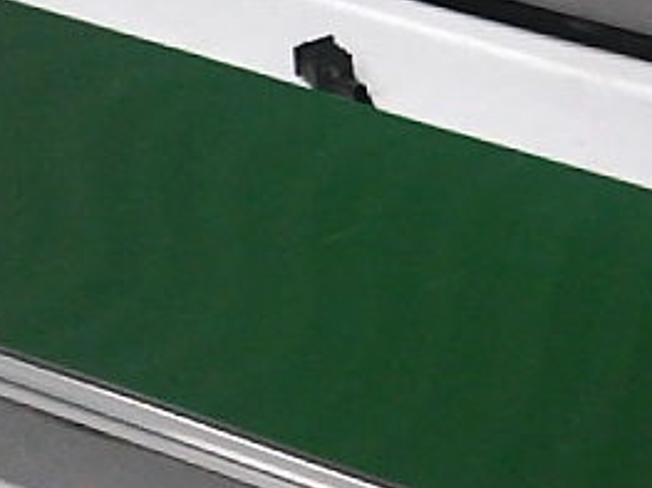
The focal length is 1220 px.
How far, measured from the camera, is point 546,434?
0.333m

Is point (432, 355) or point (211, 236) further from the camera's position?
point (211, 236)

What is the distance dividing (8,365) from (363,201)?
0.400 feet

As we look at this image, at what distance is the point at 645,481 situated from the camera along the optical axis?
321mm

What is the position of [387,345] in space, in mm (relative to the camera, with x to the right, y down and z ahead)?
(18, 30, 356)

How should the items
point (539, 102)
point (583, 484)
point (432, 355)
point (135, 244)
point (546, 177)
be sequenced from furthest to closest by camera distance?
point (539, 102)
point (546, 177)
point (135, 244)
point (432, 355)
point (583, 484)

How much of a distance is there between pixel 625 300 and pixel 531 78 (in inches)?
8.68

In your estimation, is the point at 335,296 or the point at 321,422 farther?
the point at 335,296

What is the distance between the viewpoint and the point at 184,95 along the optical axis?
44.1 cm

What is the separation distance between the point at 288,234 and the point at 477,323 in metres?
0.069

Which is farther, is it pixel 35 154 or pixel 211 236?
pixel 35 154

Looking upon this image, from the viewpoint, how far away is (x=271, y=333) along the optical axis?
0.359m

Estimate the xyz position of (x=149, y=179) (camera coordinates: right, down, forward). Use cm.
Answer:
(-5.7, -2.1, 40.8)

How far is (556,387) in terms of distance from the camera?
1.133 ft

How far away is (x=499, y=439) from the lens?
0.331 m

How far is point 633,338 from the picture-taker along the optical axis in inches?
14.13

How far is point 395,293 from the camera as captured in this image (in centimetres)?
37.2

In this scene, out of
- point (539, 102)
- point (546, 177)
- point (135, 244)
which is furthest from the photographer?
point (539, 102)

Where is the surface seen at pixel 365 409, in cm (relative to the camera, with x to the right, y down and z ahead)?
(1.1, 4.6, 33.9)

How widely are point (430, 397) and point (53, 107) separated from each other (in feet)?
0.582

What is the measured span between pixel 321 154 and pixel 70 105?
8.9cm

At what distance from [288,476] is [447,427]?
46mm

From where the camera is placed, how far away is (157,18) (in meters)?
0.599
